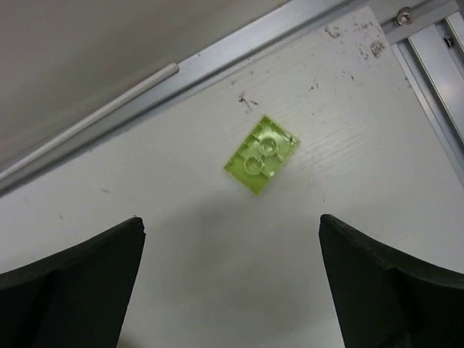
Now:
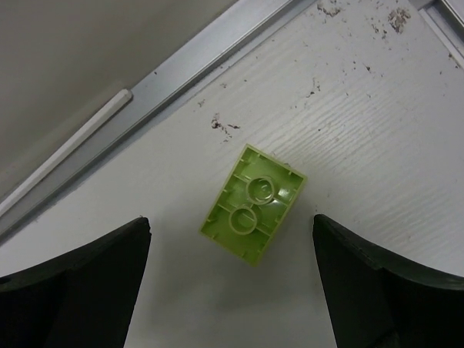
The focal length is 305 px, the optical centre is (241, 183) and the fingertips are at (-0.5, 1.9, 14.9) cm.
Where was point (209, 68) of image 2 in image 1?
[240, 58]
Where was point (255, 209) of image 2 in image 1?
[263, 159]
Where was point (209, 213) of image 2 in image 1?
[231, 157]
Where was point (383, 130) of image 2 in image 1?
[356, 121]
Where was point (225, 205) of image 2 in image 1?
[242, 153]
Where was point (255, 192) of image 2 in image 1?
[264, 148]
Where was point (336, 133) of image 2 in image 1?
[324, 118]
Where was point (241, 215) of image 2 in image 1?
[250, 164]
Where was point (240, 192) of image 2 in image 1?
[254, 146]
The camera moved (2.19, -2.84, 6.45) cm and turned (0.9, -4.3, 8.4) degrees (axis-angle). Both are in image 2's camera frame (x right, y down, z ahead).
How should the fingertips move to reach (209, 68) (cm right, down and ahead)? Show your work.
Same point in image 1: (240, 58)
Lens distortion: small
Without the rotation = (240, 58) rotated by (-0.9, 4.3, -8.4) degrees = (245, 63)
Disparity in x = 245 - 209 = 36 px
Pixels from centre = 245 - 241 = 4 px
Depth = (focal length × move right - pixels from centre × move ahead) / disparity = (305 × 2.19 - 4 × 6.45) / 36 = (667.95 - 25.8) / 36 = 642.15 / 36 = 17.8 cm
Right of the camera = (x - centre x) × depth / focal length = (209 - 241) × 17.8 / 305 = -1.9 cm
Down from the camera = (y - centre y) × depth / focal length = (68 - 183) × 17.8 / 305 = -6.7 cm
From the fingertips = (right, down, depth) - fingertips = (-1.9, -6.7, 17.8) - (-0.5, 1.9, 14.9) = (-1.4, -8.6, 2.9) cm
Would the fingertips close on that exact spot? no
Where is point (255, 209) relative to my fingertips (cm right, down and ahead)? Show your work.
Same point in image 1: (263, 159)
Lens distortion: small
Without the rotation = (263, 159) rotated by (-0.9, 4.3, -8.4) degrees = (283, 159)
Disparity in y = 159 - 209 = -50 px
Pixels from centre = 159 - 183 = -24 px
Depth = (focal length × move down - pixels from centre × move ahead) / disparity = (305 × (-2.84) - (-24) × 6.45) / (-50) = (-866.2 - (-154.8)) / (-50) = -711.4 / (-50) = 14.2 cm
Right of the camera = (x - centre x) × depth / focal length = (255 - 241) × 14.2 / 305 = 0.7 cm
Down from the camera = (y - centre y) × depth / focal length = (209 - 183) × 14.2 / 305 = 1.2 cm
From the fingertips = (right, down, depth) - fingertips = (0.7, 1.2, 14.2) - (-0.5, 1.9, 14.9) = (1.2, -0.7, -0.7) cm
Would the fingertips close on that exact spot? yes
